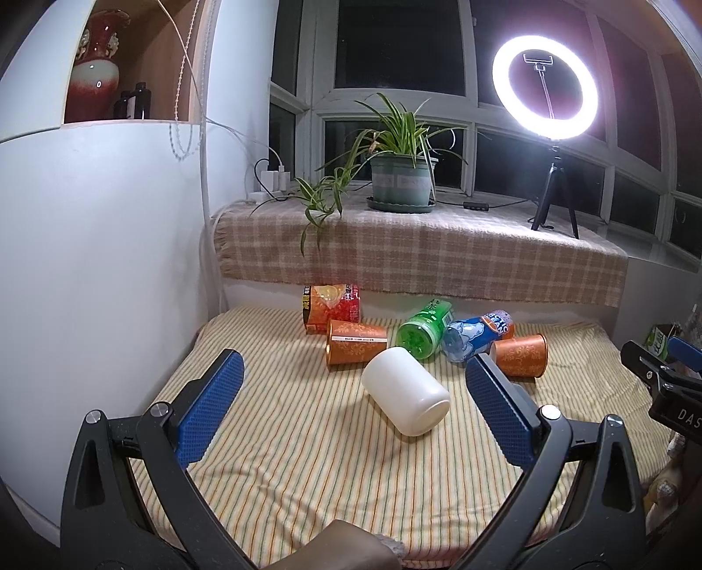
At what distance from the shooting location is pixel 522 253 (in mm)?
426

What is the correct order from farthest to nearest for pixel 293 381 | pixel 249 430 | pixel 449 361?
pixel 449 361 > pixel 293 381 > pixel 249 430

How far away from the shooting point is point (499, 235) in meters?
0.425

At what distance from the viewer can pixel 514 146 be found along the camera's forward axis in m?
0.983

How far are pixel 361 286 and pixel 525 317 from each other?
0.353 m

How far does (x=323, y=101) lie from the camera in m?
1.009

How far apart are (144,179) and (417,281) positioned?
503 millimetres

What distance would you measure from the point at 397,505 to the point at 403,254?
0.381 m

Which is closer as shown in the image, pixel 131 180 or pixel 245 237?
pixel 131 180

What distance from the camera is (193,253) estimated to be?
0.468m

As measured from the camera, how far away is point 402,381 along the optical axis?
0.909 ft

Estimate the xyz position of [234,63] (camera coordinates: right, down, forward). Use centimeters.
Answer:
(-27.4, -50.0, 43.9)

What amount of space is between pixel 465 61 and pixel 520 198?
27.60 inches

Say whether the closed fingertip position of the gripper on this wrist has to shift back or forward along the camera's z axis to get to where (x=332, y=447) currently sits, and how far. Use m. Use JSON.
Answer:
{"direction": "forward", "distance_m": 0.130}

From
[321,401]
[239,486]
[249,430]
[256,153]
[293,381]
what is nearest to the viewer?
[239,486]

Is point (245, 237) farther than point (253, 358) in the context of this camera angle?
Yes

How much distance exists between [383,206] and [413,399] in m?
0.381

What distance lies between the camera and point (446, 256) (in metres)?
0.452

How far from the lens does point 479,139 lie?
99.9cm

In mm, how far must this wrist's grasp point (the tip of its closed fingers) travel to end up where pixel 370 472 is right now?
198

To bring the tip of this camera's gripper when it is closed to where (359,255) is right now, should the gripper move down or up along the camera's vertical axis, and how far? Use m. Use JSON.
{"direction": "up", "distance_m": 0.074}

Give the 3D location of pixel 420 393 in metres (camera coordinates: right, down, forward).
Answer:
(0.073, 0.121, 0.257)

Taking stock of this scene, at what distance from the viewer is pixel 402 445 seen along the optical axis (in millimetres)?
263

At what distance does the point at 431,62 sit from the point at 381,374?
1282mm

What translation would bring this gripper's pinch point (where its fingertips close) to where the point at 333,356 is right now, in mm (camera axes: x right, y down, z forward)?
(-24, 76, 235)

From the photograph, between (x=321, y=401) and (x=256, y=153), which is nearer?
(x=321, y=401)

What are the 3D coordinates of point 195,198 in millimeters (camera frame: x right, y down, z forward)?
(-307, -155, 454)
